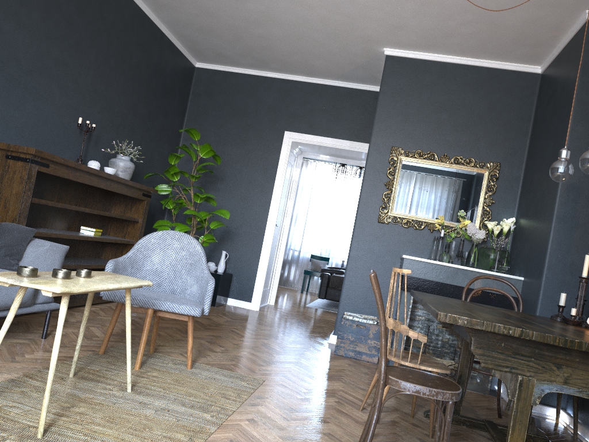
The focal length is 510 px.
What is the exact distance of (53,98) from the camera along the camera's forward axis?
13.6 ft

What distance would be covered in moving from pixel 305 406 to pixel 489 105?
358 centimetres

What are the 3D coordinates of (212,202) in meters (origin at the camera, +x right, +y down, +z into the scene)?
(-0.91, -0.29, 5.66)

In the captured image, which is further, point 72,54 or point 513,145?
point 513,145

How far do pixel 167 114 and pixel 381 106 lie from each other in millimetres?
2641

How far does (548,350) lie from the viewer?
186 centimetres

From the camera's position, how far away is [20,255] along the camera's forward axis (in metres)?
2.99

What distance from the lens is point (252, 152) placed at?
21.4ft

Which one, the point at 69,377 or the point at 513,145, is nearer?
the point at 69,377

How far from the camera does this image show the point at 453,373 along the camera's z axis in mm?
4541

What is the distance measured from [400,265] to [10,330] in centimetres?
323

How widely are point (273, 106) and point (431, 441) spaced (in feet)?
15.8

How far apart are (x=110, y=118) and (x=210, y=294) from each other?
2.79 meters

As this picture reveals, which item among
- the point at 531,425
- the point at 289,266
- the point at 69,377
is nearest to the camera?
the point at 69,377

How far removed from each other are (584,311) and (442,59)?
8.98ft

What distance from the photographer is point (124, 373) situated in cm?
276

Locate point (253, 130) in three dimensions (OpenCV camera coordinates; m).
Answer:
(-0.53, -1.26, 6.53)

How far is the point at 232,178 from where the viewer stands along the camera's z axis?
21.4ft

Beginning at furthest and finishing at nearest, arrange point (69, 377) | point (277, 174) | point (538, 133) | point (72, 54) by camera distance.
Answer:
point (277, 174) > point (538, 133) > point (72, 54) > point (69, 377)

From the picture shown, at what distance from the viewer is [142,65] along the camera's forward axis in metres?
5.42

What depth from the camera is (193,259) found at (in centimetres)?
328

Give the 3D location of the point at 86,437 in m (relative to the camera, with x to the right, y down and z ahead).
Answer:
(-0.78, 0.78, 1.90)

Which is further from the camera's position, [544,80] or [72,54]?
[544,80]
